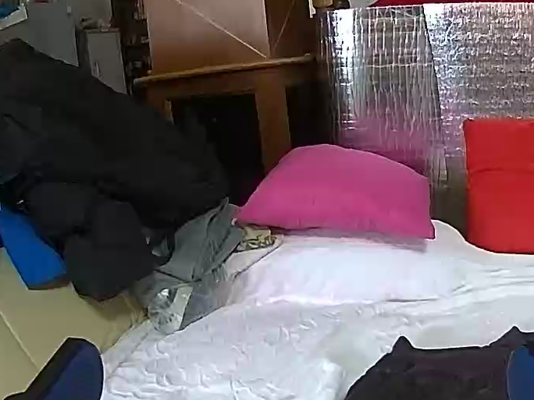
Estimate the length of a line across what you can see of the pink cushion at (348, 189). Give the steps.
Real size ≈ 37.2 cm
Edge pixels: (261, 183), (429, 195)
Size in pixels = sqrt((429 - 261)^2 + (195 - 183)^2) = 168 px
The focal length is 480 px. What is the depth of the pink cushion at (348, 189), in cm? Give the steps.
Depth = focal length * real size / size in pixels = 480 * 37.2 / 168 = 106.3 cm
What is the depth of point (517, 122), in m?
1.194
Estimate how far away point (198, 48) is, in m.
1.234
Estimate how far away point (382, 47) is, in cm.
127.3
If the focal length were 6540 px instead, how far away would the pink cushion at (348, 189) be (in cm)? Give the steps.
Depth = focal length * real size / size in pixels = 6540 * 37.2 / 168 = 1448.1 cm
